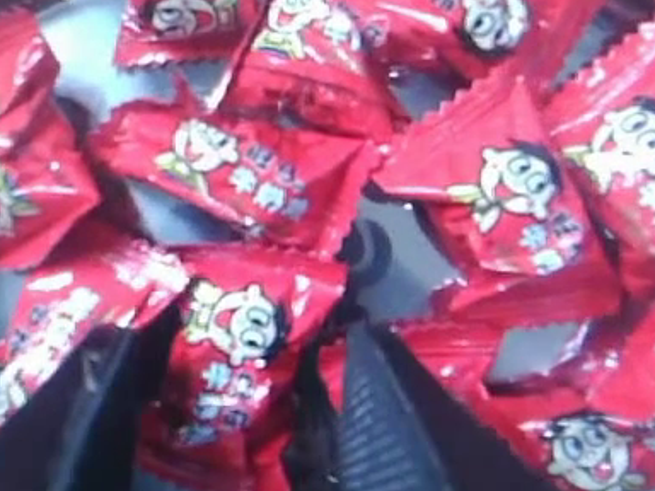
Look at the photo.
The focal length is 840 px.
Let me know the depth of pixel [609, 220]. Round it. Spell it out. thirteen centimetres
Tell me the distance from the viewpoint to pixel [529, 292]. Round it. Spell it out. thirteen centimetres
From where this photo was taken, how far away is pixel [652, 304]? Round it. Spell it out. thirteen centimetres
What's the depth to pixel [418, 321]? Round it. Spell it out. fourteen centimetres
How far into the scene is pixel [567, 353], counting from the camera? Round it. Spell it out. fourteen centimetres
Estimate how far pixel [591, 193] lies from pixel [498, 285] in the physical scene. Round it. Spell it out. two centimetres
